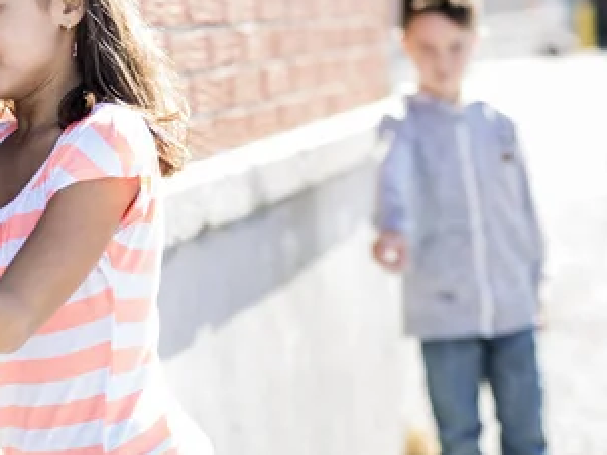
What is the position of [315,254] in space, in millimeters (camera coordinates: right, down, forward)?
(38, 86, 3972)

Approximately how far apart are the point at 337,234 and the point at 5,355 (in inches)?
92.6

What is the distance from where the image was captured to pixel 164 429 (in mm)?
2007

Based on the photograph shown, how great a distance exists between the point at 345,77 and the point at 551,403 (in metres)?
1.96

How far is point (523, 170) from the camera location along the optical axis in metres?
3.83

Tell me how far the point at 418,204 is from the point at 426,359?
1.56 feet

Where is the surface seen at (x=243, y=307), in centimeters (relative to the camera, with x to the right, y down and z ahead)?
(-16, 21, 336)

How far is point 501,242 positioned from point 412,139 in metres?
0.41

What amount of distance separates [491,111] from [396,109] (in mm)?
306

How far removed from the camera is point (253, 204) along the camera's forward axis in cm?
333

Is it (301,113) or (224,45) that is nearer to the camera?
(224,45)

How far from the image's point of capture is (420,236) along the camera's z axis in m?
3.86

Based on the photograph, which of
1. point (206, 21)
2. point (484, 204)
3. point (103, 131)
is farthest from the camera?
point (484, 204)

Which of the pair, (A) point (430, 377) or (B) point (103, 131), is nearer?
(B) point (103, 131)

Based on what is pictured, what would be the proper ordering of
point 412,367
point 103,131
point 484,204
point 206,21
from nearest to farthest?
point 103,131
point 206,21
point 484,204
point 412,367

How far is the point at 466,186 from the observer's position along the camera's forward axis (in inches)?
149

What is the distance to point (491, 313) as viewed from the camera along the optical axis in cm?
374

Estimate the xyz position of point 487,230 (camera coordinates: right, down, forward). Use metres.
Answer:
(0.55, 0.01, 3.80)

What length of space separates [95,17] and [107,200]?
1.12ft

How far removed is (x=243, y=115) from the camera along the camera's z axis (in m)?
3.45

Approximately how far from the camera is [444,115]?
3829 mm

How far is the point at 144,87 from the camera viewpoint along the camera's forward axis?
2.00 metres

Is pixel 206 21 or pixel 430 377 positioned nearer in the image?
pixel 206 21
